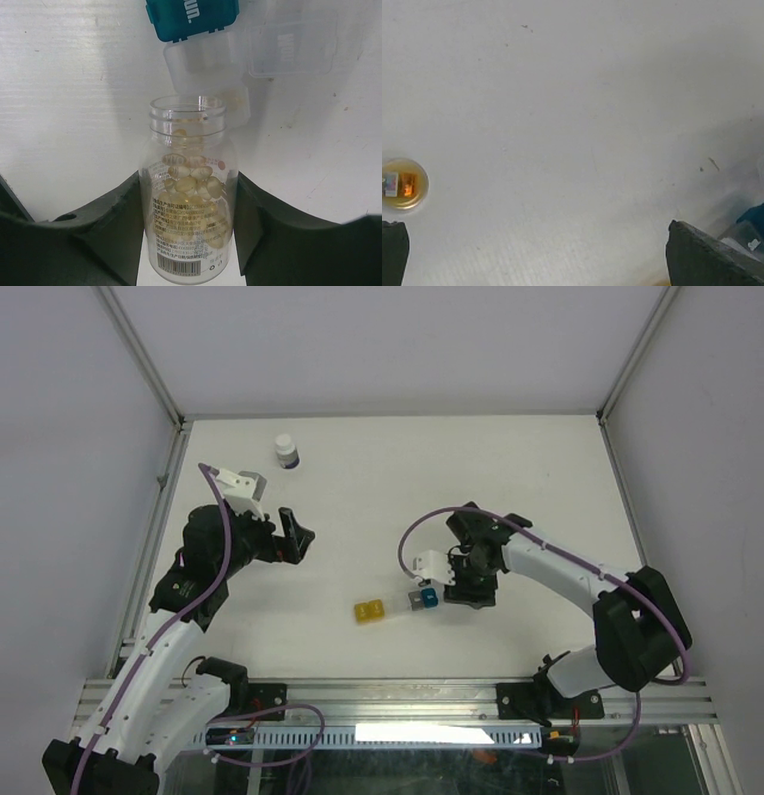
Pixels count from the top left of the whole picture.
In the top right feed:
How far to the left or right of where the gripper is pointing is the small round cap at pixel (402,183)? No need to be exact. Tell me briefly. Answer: My estimate is 10 cm to the left.
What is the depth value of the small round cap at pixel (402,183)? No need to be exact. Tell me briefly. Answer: Its depth is about 32 cm.
